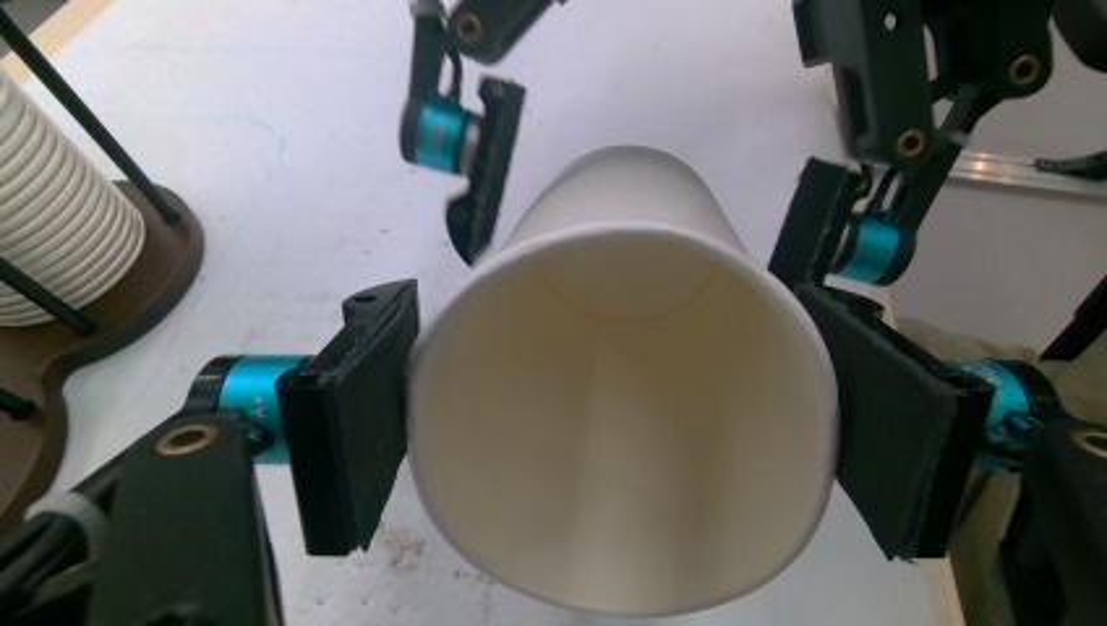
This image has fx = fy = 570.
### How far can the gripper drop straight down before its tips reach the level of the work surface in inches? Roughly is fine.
4 inches

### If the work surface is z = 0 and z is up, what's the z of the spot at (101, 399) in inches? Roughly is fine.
0 inches

